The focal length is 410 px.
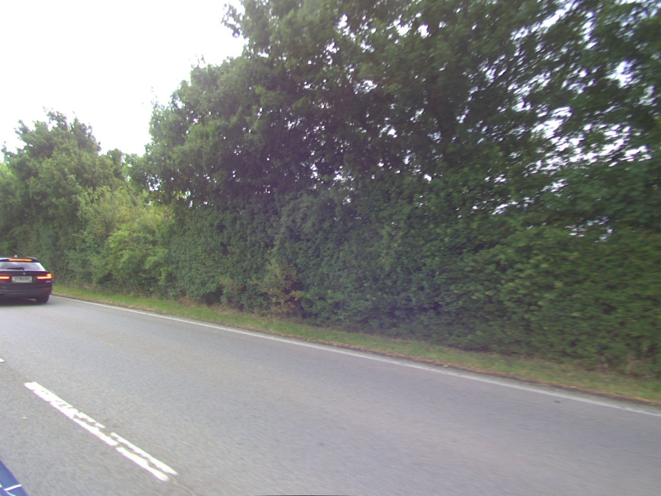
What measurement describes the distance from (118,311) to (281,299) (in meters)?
4.37

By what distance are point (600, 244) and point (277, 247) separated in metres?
6.73

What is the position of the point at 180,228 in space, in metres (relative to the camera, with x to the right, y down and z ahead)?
(-4.85, -0.60, 13.04)

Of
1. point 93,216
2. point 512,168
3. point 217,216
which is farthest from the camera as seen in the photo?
point 93,216

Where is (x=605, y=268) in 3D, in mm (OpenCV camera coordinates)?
(3884, 278, 6093)

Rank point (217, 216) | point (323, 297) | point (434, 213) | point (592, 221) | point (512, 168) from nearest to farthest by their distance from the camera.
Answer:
point (592, 221)
point (512, 168)
point (434, 213)
point (323, 297)
point (217, 216)

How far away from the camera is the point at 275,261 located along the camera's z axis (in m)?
10.2

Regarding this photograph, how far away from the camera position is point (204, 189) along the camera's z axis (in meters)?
12.1

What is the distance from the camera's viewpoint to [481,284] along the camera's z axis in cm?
715

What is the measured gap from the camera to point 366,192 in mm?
8448

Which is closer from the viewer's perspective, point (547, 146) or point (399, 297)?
point (547, 146)

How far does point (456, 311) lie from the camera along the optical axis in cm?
757

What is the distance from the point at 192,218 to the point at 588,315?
1045 centimetres

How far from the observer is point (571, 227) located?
6.27 metres

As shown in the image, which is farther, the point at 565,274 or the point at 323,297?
the point at 323,297

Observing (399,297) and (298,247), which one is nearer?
(399,297)

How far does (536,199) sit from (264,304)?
6.79m

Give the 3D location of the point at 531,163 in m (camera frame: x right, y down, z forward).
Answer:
(3.08, -1.26, 6.55)

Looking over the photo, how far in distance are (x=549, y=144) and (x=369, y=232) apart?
353 cm

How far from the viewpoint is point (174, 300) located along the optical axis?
13133 millimetres

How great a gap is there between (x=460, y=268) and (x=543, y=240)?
140 centimetres

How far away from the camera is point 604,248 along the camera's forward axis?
6.09m

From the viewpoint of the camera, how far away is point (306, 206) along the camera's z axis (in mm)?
9490
